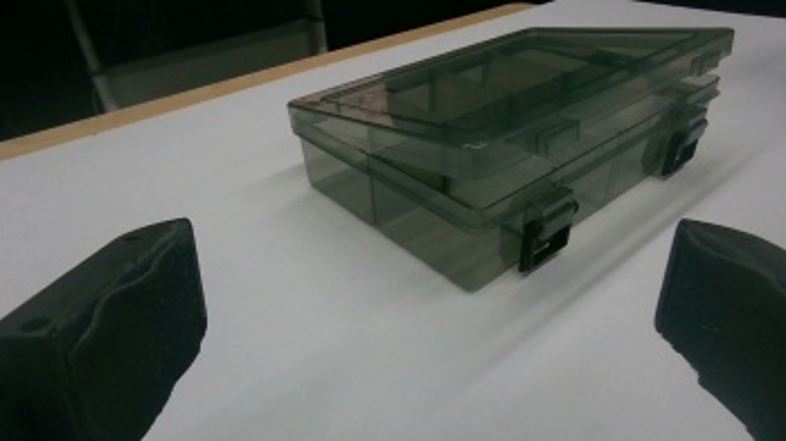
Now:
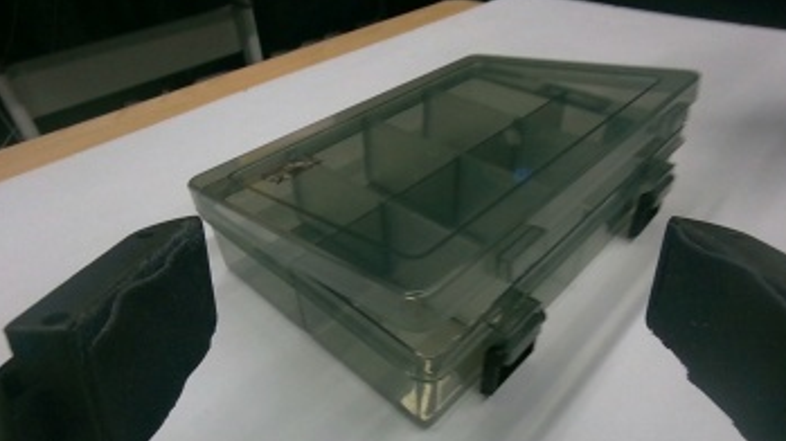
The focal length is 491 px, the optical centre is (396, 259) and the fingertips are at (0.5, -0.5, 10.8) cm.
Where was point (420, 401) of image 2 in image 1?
[468, 261]
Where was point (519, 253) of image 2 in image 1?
[555, 133]
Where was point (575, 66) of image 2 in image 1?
[618, 30]
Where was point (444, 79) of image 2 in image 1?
[503, 44]
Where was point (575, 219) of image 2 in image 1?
[608, 134]
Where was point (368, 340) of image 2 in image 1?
[430, 206]
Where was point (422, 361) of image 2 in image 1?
[473, 215]
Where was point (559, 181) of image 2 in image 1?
[593, 89]
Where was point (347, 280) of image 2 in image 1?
[415, 147]
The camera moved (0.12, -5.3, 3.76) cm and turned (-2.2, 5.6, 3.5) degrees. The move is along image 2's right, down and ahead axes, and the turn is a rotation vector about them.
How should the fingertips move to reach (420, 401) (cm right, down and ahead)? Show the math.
In image 1: (468, 261)
Lens distortion: small
Without the rotation = (468, 261) rotated by (2.2, -5.6, -3.5) degrees = (419, 239)
Parallax in y = 239 - 401 = -162 px
Pixels from centre = 239 - 259 = -20 px
Depth = (focal length · move down - pixels from centre · move ahead) / parallax = (491 · (-5.3) - (-20) · 3.76) / (-162) = (-2602.3 - (-75.2)) / (-162) = -2527.1 / (-162) = 15.6 cm
Right of the camera = (x - centre x) · depth / focal length = (420 - 396) · 15.6 / 491 = 0.8 cm
Down from the camera = (y - centre y) · depth / focal length = (401 - 259) · 15.6 / 491 = 4.5 cm
Offset = (right, down, depth) - fingertips = (0.8, 4.5, 15.6) - (0.5, -0.5, 10.8) = (0.3, 5.0, 4.8) cm
If I closed now, would that point be between the fingertips? no
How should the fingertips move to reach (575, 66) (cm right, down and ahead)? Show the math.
In image 1: (618, 30)
Lens distortion: small
Without the rotation = (618, 30) rotated by (2.2, -5.6, -3.5) degrees = (552, 4)
Parallax in y = 4 - 66 = -62 px
Pixels from centre = 4 - 259 = -255 px
Depth = (focal length · move down - pixels from centre · move ahead) / parallax = (491 · (-5.3) - (-255) · 3.76) / (-62) = (-2602.3 - (-958.8)) / (-62) = -1643.5 / (-62) = 26.5 cm
Right of the camera = (x - centre x) · depth / focal length = (575 - 396) · 26.5 / 491 = 9.7 cm
Down from the camera = (y - centre y) · depth / focal length = (66 - 259) · 26.5 / 491 = -10.4 cm
Offset = (right, down, depth) - fingertips = (9.7, -10.4, 26.5) - (0.5, -0.5, 10.8) = (9.2, -9.9, 15.7) cm
If I closed now, would that point be between the fingertips? no
